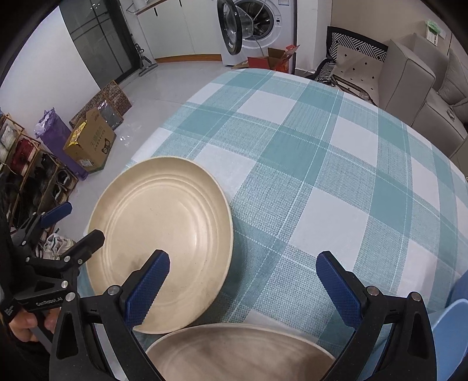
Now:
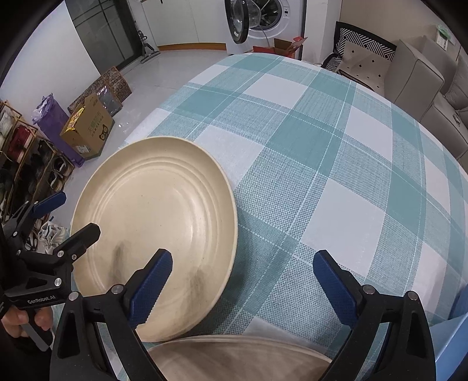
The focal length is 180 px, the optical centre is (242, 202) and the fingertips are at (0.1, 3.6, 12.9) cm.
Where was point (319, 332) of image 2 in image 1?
[309, 323]
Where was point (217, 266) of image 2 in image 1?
[217, 267]
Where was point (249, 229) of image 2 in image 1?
[244, 234]
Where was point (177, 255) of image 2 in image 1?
[183, 259]
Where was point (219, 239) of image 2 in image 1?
[218, 243]
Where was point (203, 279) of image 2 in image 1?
[205, 278]
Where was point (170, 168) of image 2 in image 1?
[175, 184]
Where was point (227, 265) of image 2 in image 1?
[225, 265]
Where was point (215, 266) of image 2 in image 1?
[215, 266]
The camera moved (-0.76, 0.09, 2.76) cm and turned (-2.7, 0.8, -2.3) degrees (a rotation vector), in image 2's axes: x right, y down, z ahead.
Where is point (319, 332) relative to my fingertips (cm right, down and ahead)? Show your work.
Match in image 1: (309, 323)
Lens distortion: too large to triangulate
Depth by eye ≈ 11.3 cm
Right of the camera ≈ 6.6 cm
Down from the camera ≈ 11.0 cm
Offset = (right, down, depth) − fingertips = (6.6, 11.0, 11.3) − (0.1, 3.6, 12.9) = (6.5, 7.4, -1.6) cm
Would the fingertips close on that exact spot? no
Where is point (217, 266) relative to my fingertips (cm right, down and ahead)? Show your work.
Match in image 1: (217, 267)
Lens distortion: small
With the camera's turn undone = (217, 267) rotated by (2.7, -0.8, 2.3) degrees = (212, 257)
Shift in y = 257 − 266 = -9 px, too small to triangulate
Depth by eye ≈ 12.5 cm
Right of the camera ≈ -1.8 cm
Down from the camera ≈ 4.7 cm
Offset = (right, down, depth) − fingertips = (-1.8, 4.7, 12.5) − (0.1, 3.6, 12.9) = (-1.9, 1.1, -0.4) cm
Would the fingertips close on that exact spot? yes
